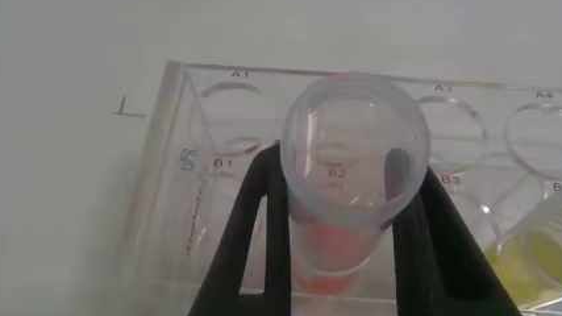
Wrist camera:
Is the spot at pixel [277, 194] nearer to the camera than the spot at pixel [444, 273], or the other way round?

The spot at pixel [444, 273]

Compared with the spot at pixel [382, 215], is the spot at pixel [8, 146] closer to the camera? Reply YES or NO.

NO

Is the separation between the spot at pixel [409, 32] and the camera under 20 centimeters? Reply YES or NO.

NO

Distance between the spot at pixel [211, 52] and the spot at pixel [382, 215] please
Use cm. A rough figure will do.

19 centimeters

